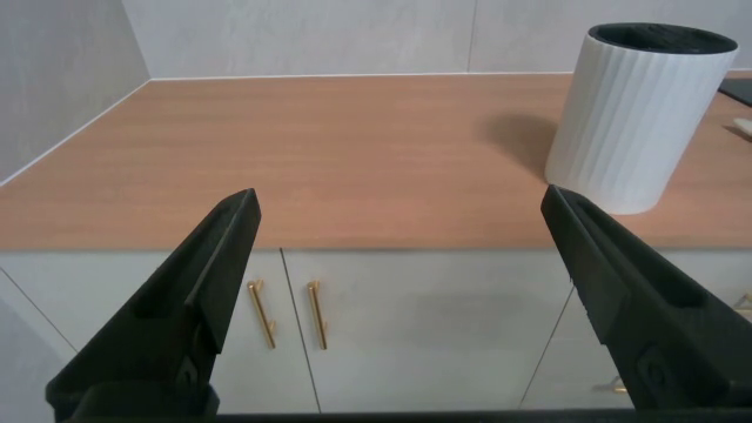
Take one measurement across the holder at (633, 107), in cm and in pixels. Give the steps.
Actual size: about 14.2 cm
Edges: (573, 78), (691, 136)
Size in pixels = sqrt((691 - 573)^2 + (136 - 78)^2) = 131 px
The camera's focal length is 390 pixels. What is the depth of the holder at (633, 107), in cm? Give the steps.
Distance from the camera = focal length * actual size / size in pixels = 390 * 14.2 / 131 = 42.3 cm
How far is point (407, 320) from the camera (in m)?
0.592
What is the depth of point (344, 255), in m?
0.496
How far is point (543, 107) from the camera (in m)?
0.770
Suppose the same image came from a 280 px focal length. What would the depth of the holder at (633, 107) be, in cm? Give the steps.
Distance from the camera = focal length * actual size / size in pixels = 280 * 14.2 / 131 = 30.4 cm
